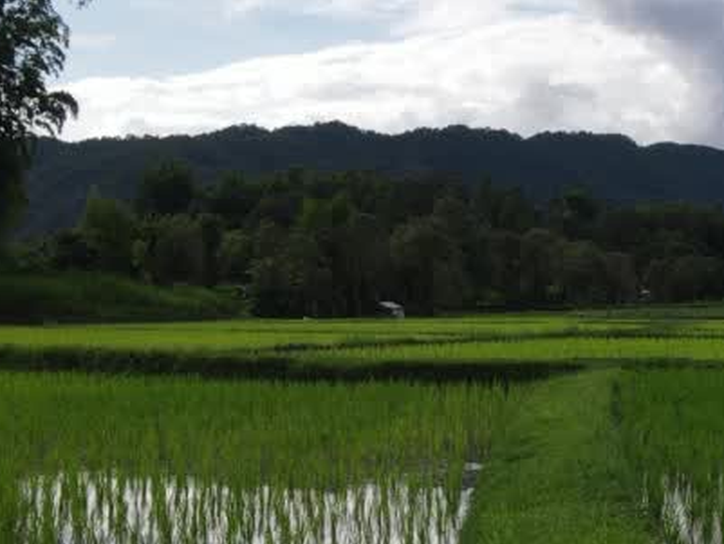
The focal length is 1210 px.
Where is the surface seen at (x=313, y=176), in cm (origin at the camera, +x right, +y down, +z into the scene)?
(-243, -530, 6938)

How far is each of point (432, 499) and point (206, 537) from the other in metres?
1.16

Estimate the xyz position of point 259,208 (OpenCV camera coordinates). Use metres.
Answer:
(-4.70, -3.02, 60.78)

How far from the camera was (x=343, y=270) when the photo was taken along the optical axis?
41702 millimetres

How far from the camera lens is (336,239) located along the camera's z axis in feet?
137

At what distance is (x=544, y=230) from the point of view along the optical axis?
55.1 meters

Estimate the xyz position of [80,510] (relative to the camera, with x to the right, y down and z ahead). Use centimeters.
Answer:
(-124, 109, 578)

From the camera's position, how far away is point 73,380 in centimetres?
1207

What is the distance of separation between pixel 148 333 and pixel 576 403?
35.9 ft

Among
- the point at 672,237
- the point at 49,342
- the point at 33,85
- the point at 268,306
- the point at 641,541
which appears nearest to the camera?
the point at 641,541

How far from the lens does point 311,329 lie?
65.6 ft

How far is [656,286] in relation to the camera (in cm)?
5597

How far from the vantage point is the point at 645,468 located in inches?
253

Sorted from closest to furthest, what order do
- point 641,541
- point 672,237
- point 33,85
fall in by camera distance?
point 641,541, point 33,85, point 672,237

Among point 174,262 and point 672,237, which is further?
point 672,237

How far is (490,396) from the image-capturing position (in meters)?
10.5

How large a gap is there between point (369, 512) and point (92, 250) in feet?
101

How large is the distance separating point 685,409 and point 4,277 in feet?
71.0

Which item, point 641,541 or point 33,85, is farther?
point 33,85

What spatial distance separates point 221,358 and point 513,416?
5204mm

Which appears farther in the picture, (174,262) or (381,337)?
(174,262)

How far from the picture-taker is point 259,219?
192ft

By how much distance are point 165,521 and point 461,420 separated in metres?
3.67
